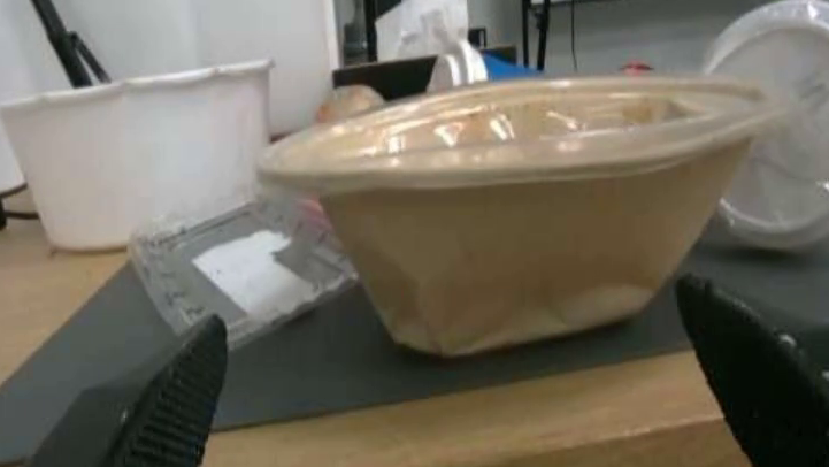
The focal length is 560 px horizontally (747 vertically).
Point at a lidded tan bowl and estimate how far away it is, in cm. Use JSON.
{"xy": [528, 204], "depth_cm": 16.9}
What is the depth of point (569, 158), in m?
0.149
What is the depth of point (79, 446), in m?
0.083
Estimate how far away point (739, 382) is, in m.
0.094
